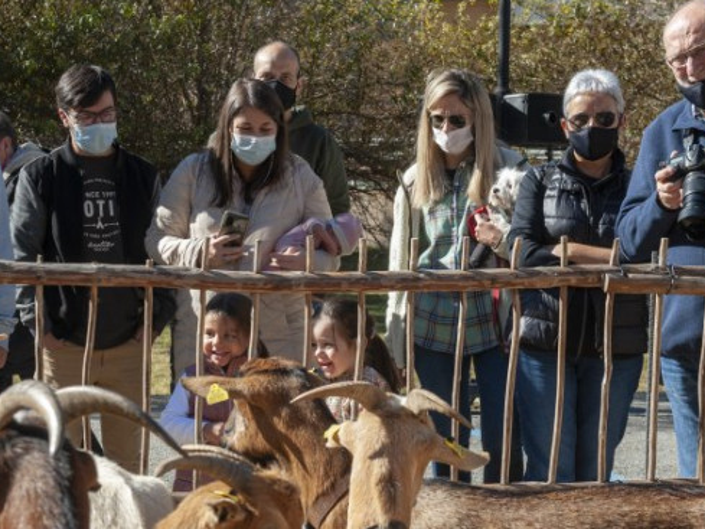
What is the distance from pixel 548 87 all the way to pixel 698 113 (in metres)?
13.2

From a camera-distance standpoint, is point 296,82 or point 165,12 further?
point 165,12

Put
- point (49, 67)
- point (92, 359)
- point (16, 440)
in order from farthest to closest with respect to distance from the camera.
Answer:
point (49, 67) → point (92, 359) → point (16, 440)

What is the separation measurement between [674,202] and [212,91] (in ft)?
37.5

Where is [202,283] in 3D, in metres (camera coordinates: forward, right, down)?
(5.74, -0.55, 0.07)

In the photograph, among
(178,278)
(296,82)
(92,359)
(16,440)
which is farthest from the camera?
(296,82)

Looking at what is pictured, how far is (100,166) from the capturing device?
718cm

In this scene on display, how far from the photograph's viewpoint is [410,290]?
593cm

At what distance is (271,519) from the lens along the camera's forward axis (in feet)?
14.6

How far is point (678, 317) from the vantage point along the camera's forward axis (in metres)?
6.25

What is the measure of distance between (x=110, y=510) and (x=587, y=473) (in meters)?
2.38

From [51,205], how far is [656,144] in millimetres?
2716

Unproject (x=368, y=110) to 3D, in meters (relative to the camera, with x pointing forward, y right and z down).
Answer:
(18.76, 0.19, -1.85)

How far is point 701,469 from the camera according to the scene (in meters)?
6.08

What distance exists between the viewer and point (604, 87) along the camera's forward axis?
687 cm

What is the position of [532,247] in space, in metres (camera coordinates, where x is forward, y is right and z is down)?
(6.72, 0.77, -0.07)

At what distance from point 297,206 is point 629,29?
43.0 ft

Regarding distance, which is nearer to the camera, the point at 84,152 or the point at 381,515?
the point at 381,515

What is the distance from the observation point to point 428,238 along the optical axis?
7.33 metres

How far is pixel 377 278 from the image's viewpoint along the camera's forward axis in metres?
5.89

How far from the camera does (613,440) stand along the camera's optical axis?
6.46 metres

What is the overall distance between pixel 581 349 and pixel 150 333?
5.94ft
